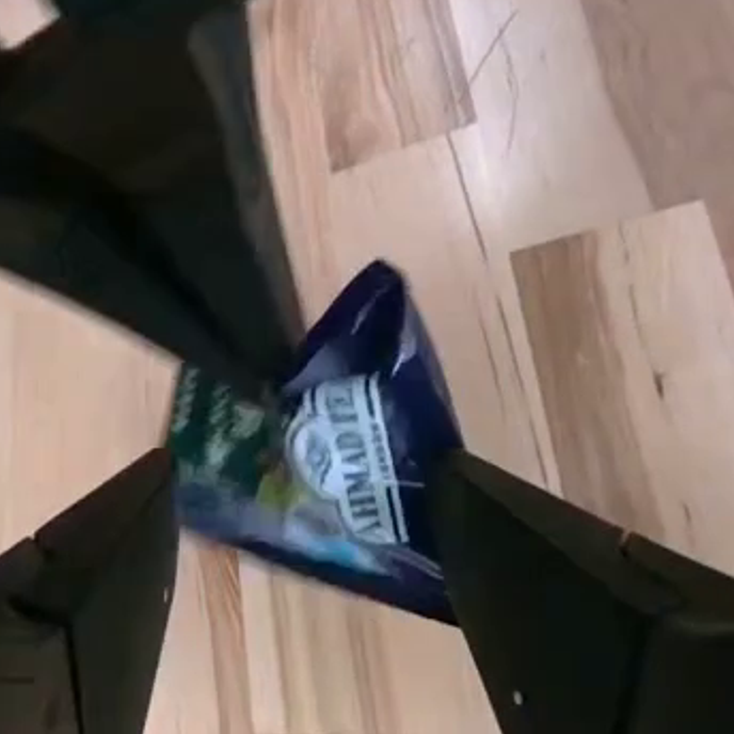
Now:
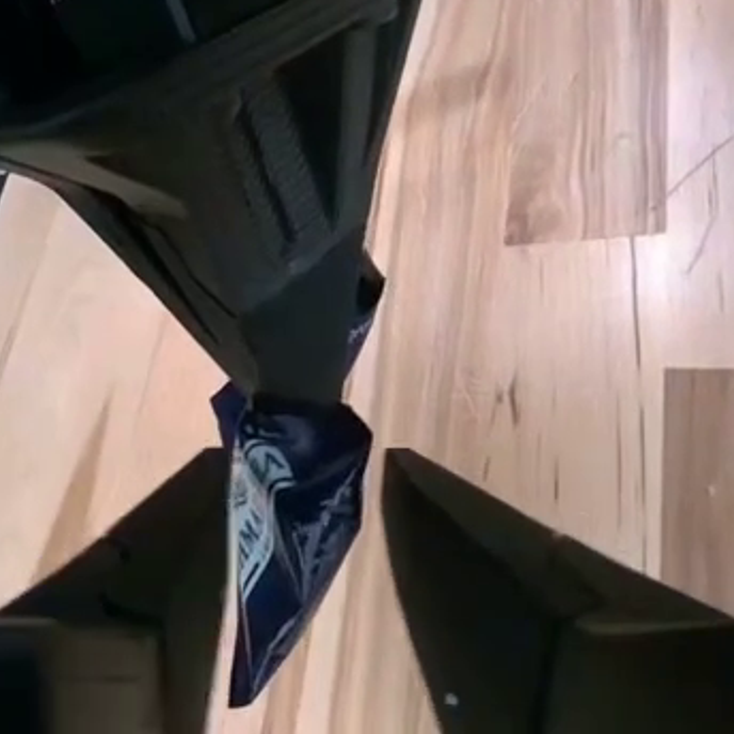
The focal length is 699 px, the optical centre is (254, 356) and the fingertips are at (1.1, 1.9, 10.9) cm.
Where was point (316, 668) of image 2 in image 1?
[258, 655]
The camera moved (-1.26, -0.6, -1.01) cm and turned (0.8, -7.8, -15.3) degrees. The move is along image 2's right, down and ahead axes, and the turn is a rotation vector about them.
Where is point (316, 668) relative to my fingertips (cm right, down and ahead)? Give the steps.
Match in image 1: (258, 655)
Lens distortion: small
Corrected for the turn = (258, 655) rotated by (-0.8, 7.8, 15.3) degrees = (271, 670)
Shift in x = 271 - 316 = -45 px
Pixels from centre = 271 - 254 = 17 px
Depth = (focal length * move right - pixels from centre * move ahead) / shift = (699 * (-1.26) - 17 * (-1.01)) / (-45) = (-880.74 - (-17.17)) / (-45) = -863.57 / (-45) = 19.2 cm
Right of the camera = (x - centre x) * depth / focal length = (316 - 254) * 19.2 / 699 = 1.7 cm
Down from the camera = (y - centre y) * depth / focal length = (668 - 356) * 19.2 / 699 = 8.6 cm
From the fingertips = (right, down, depth) - fingertips = (1.7, 8.6, 19.2) - (1.1, 1.9, 10.9) = (0.6, 6.7, 8.3) cm
Between the fingers? no
